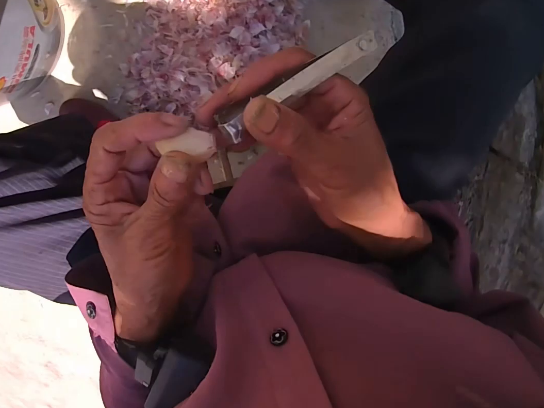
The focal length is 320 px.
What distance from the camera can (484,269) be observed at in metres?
1.277

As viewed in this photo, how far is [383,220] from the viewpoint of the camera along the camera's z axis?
0.193 meters

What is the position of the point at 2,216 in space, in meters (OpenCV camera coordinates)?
(-0.207, 0.006, 0.181)

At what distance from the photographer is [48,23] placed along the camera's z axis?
1.231ft

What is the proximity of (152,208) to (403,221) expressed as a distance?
0.158 metres

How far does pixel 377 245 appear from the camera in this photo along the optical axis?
0.697 feet

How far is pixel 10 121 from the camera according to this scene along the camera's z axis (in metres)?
0.491

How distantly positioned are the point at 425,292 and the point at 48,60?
2.160 feet

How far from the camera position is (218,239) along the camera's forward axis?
10.79 inches

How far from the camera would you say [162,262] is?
0.560 ft

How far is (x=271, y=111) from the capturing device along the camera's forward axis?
145mm

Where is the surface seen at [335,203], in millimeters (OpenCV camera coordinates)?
(37, -1, 180)

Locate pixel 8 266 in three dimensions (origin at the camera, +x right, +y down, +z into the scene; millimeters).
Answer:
(-214, 50, 191)

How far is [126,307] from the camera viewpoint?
185 millimetres

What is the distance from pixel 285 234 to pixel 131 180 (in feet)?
0.454
